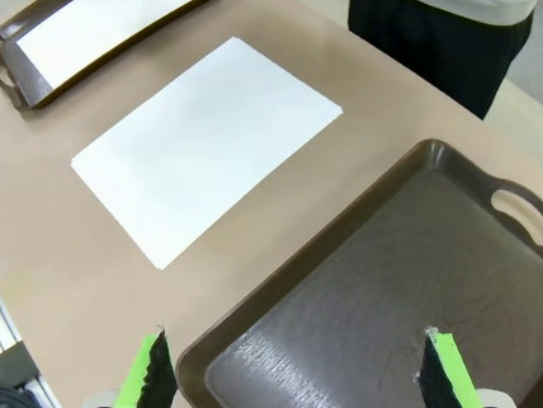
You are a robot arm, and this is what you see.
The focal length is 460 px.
> Check if pixel x=315, y=256 is closer to camera than pixel x=363, y=84.
yep
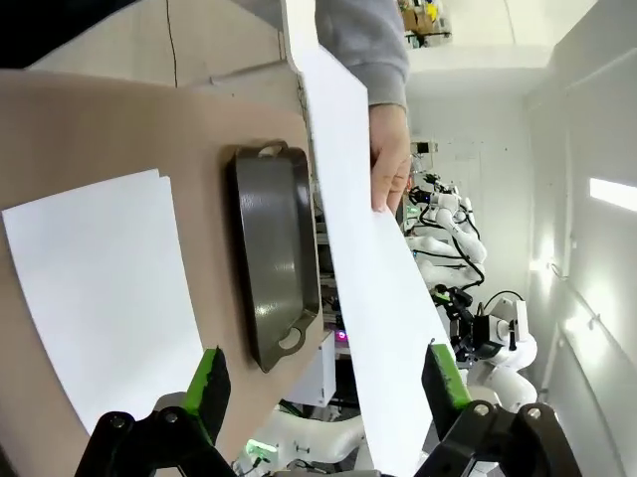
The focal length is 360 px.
> Check if pixel x=607, y=228 is closer to camera than pixel x=422, y=74.
yep
